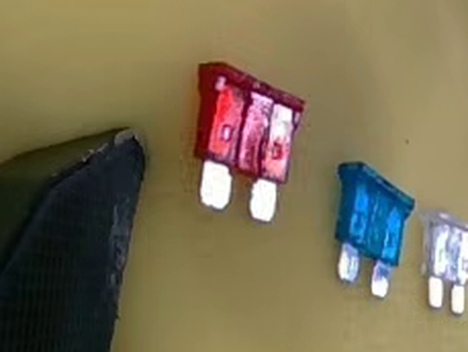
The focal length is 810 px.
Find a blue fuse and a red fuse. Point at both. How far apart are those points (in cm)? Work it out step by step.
Blue fuse: pixel (372, 205), depth ≈ 12.9 cm
Red fuse: pixel (250, 115), depth ≈ 10.8 cm
Offset in the image plane ≈ 2.3 cm
Depth offset = 12.9 - 10.8 = 2.1 cm
Distance = sqrt(offset in the image plane^2 + depth offset^2) = sqrt(2.3^2 + 2.1^2) = 3.1 cm
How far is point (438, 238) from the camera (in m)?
0.151
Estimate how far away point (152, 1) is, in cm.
10.3
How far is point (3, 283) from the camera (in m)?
0.062
